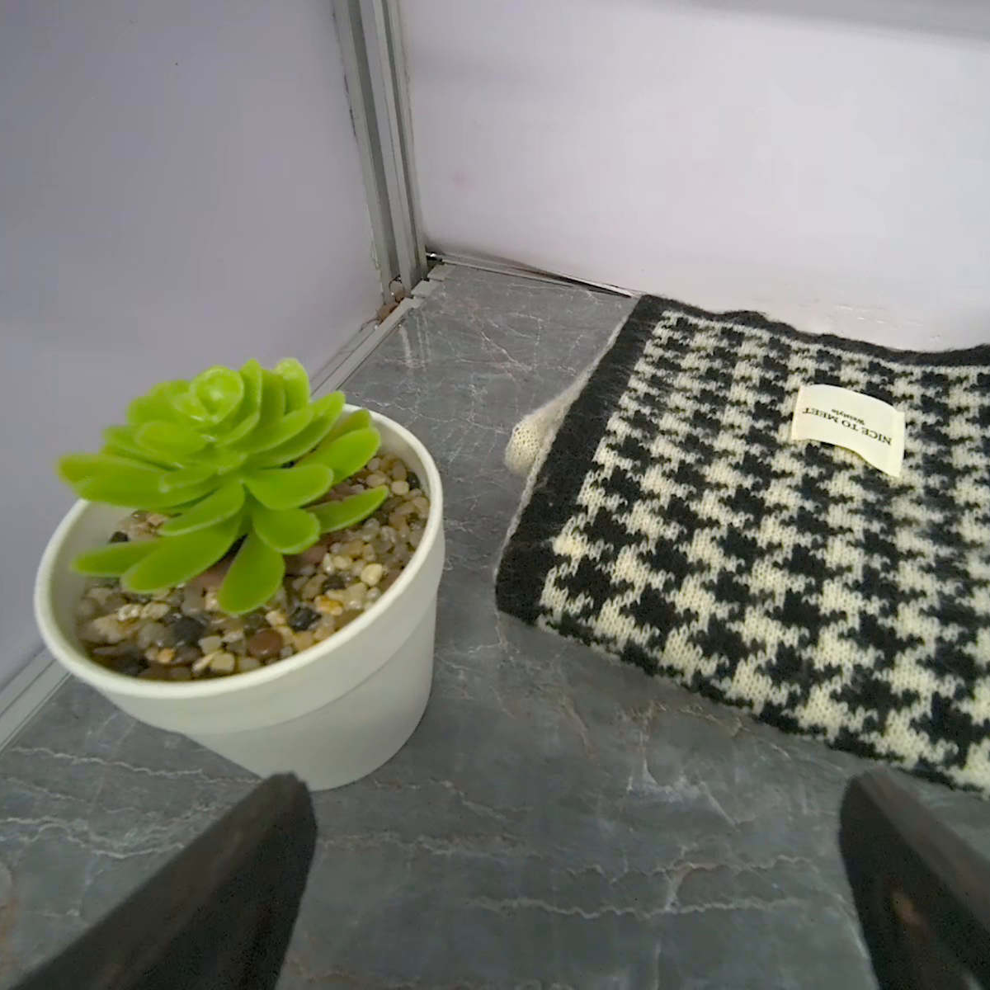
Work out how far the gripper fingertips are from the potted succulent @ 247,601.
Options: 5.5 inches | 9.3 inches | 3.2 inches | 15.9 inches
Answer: 3.2 inches
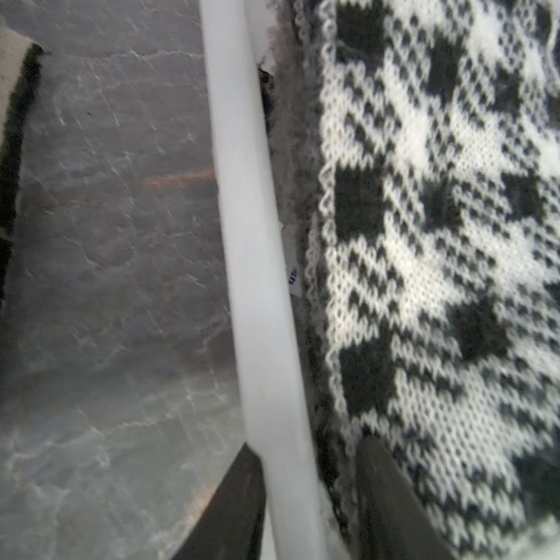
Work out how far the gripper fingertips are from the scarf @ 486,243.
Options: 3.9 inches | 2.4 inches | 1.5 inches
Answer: 3.9 inches
